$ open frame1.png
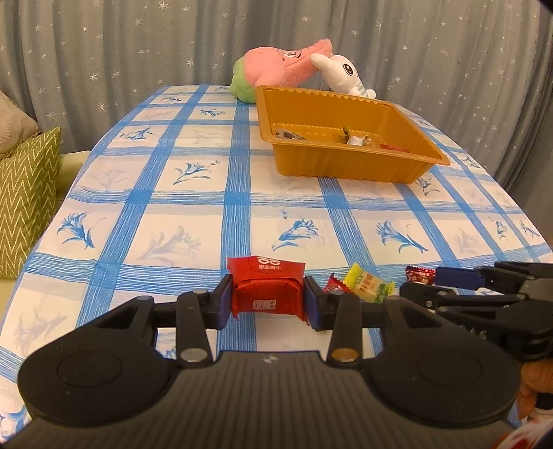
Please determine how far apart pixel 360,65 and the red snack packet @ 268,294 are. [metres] Approximately 0.801 m.
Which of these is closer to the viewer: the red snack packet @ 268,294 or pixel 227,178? The red snack packet @ 268,294.
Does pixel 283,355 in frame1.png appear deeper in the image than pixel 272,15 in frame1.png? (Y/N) N.
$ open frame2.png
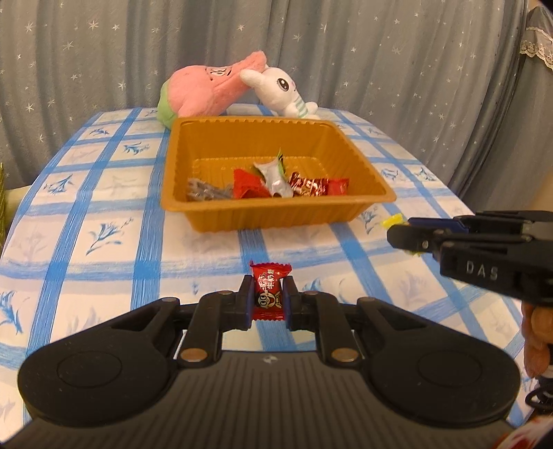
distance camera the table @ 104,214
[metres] Approximately 0.283 m.
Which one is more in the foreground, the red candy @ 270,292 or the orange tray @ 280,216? The red candy.
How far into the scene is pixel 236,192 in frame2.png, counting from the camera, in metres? Approximately 0.283 m.
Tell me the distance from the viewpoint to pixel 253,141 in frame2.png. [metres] Approximately 0.402 m.
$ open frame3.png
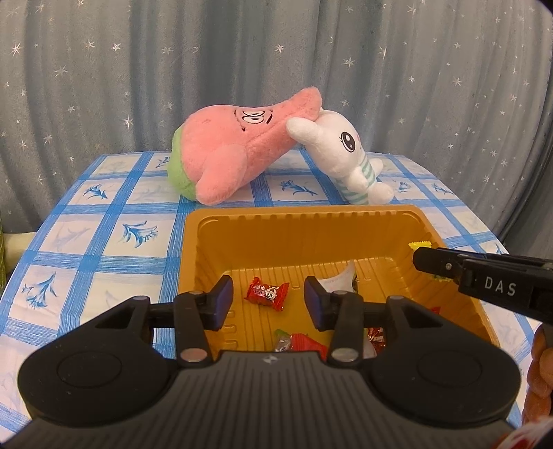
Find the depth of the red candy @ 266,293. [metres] Approximately 0.235 m.
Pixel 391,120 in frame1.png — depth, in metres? Approximately 0.420 m.
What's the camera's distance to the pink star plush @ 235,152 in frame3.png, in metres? Approximately 0.311 m.
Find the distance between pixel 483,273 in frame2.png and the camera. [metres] Approximately 0.098 m.
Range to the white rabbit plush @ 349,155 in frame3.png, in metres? Approximately 0.322 m.
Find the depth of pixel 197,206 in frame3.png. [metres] Approximately 0.362 m.
